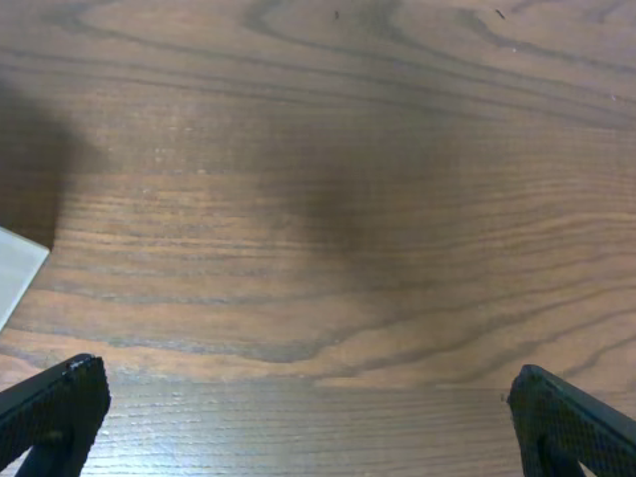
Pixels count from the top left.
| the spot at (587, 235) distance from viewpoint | 31.2 cm |
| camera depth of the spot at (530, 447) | 8.9 cm |
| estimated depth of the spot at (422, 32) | 33.2 cm |
